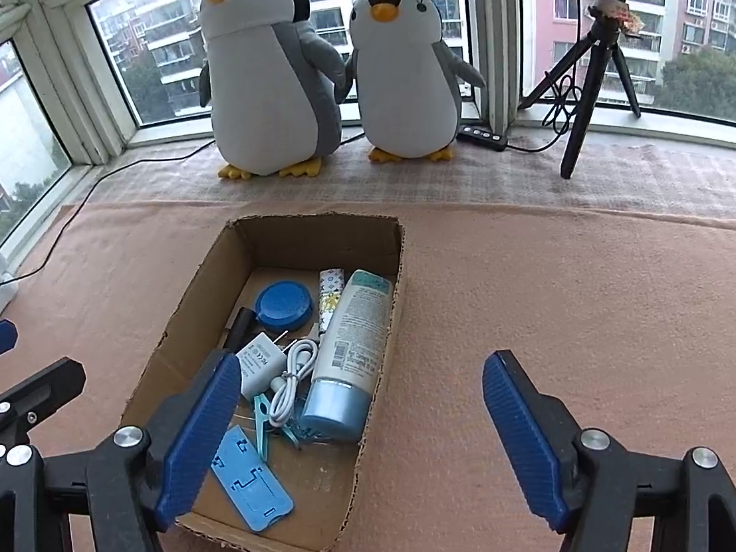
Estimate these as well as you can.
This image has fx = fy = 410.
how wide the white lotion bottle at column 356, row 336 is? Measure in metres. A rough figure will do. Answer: 0.04
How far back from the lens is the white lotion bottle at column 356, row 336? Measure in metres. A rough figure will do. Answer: 0.28
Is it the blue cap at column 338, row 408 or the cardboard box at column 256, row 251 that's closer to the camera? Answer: blue cap
